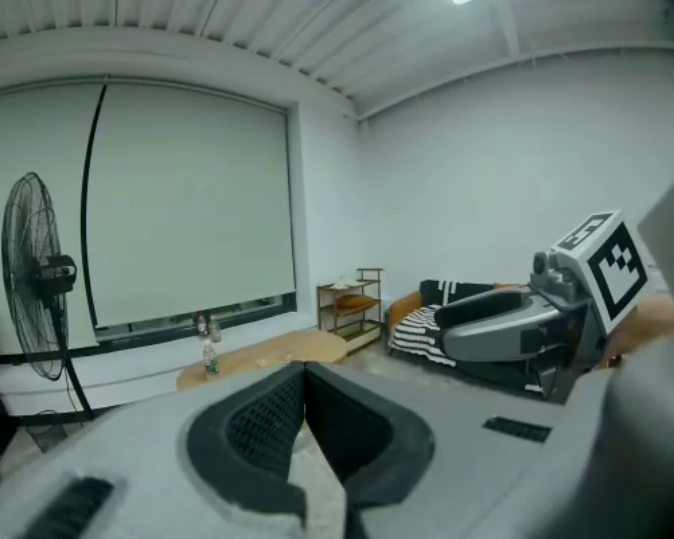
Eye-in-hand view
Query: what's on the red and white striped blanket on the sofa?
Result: the striped blanket on the sofa is actually black and white, not red and white.
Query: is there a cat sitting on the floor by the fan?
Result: no, there's no cat anywhere in view.
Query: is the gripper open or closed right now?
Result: closed, fingertips together
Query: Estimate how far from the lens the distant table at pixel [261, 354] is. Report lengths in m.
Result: 1.13 m
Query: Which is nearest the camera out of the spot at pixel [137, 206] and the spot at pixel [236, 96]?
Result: the spot at pixel [137, 206]
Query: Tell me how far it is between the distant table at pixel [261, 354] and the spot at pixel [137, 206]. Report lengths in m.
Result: 1.37 m
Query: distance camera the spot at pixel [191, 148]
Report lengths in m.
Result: 1.23 m
